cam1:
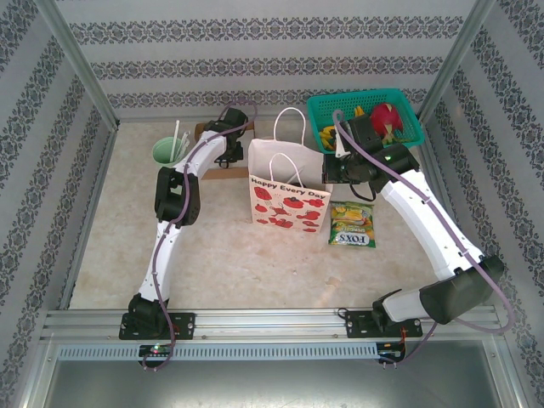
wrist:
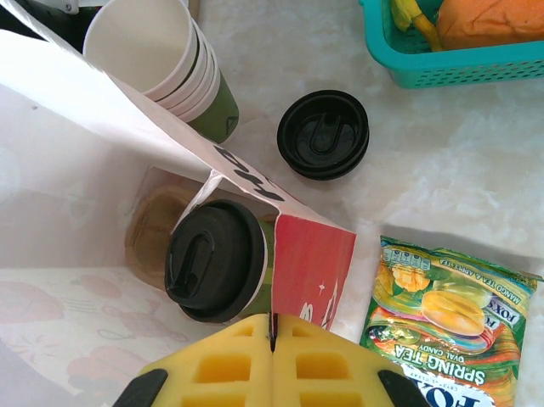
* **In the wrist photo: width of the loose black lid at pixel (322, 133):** 9.0 centimeters.
